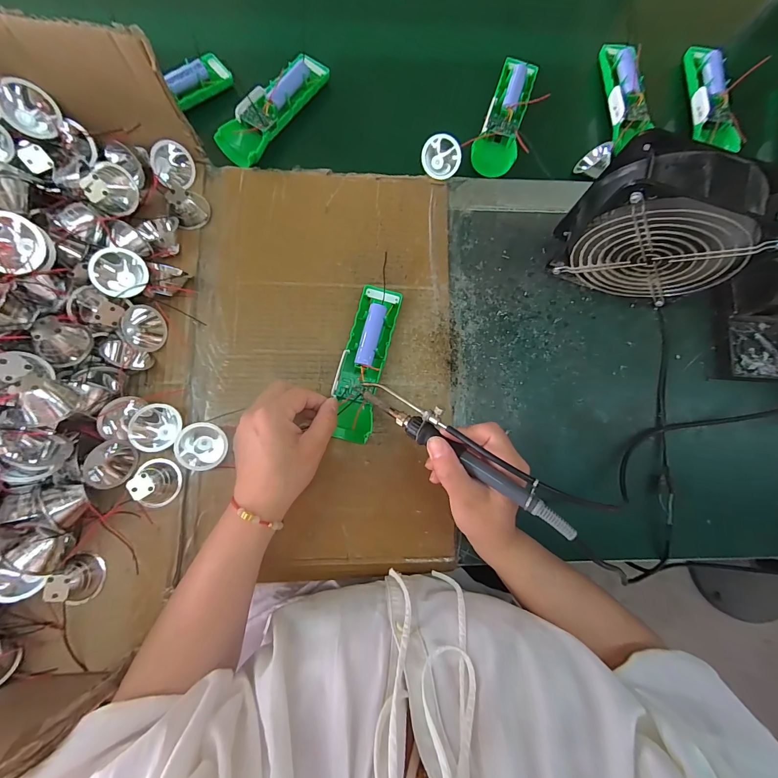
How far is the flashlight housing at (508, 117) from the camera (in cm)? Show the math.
Opposite edges: (528, 63), (484, 176)
Physical size across the line of sight ~ 14.1 cm
Size in pixels = sqrt((528 - 484)**2 + (176 - 63)**2) = 121 px
Focal length ~ 360 px
Distance = focal length * physical size / size in pixels = 360 * 14.1 / 121 = 42.0 cm
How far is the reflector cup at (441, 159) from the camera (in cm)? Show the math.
Opposite edges: (442, 132), (442, 181)
Physical size across the line of sight ~ 5.5 cm
Size in pixels = 181 - 132 = 49 px
Distance = focal length * physical size / size in pixels = 360 * 5.5 / 49 = 40.4 cm
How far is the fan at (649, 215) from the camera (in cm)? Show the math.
Opposite edges: (554, 228), (777, 227)
Physical size across the line of sight ~ 21.3 cm
Size in pixels = sqrt((777 - 554)**2 + (228 - 227)**2) = 223 px
Distance = focal length * physical size / size in pixels = 360 * 21.3 / 223 = 34.4 cm
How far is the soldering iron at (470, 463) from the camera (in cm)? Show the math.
Opposite edges: (361, 384), (577, 533)
Physical size across the line of sight ~ 20.9 cm
Size in pixels = sqrt((577 - 361)**2 + (533 - 384)**2) = 262 px
Distance = focal length * physical size / size in pixels = 360 * 20.9 / 262 = 28.7 cm
